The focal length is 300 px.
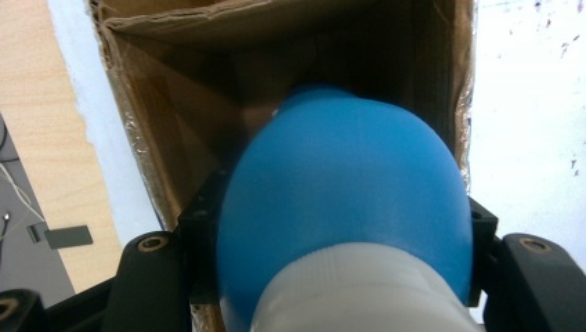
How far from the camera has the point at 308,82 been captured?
23.9 cm

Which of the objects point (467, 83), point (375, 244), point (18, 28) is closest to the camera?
point (375, 244)

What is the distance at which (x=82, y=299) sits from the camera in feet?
0.22

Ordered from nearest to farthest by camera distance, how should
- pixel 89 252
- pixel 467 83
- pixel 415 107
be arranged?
pixel 467 83 < pixel 415 107 < pixel 89 252

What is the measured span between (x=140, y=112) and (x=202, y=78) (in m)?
0.07

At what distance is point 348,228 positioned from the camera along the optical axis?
0.211 feet

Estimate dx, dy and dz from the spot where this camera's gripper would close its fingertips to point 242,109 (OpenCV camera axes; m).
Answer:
(-0.051, -0.054, 0.131)

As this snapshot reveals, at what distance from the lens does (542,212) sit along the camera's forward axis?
27.1 cm

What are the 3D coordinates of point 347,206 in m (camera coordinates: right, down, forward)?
(0.012, 0.009, 0.065)

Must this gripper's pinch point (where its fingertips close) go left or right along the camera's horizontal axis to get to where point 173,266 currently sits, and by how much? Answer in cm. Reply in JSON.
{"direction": "left", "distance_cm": 3.5}

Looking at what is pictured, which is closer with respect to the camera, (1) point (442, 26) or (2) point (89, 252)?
(1) point (442, 26)

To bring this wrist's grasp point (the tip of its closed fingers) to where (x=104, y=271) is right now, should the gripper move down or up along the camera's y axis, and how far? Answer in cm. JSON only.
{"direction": "down", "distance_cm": 10.3}

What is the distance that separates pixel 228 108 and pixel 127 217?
16.3cm

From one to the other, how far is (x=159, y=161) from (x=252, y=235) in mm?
47

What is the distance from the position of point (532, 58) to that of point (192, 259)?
29.0 cm

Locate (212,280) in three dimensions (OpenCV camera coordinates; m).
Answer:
(-0.021, 0.030, 0.078)

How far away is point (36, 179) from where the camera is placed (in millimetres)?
288

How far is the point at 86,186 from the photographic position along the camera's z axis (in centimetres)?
28.8

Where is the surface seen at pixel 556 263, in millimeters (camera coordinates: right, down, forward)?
(55, 20, 63)

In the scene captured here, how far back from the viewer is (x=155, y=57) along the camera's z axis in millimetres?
105

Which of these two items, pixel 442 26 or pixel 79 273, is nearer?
pixel 442 26

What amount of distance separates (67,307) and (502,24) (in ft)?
0.99

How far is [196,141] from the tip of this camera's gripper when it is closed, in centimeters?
5.7

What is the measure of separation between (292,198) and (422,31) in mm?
73

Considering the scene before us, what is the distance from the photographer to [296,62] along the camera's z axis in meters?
0.24

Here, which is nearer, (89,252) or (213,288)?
(213,288)

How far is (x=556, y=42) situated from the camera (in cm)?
23.3
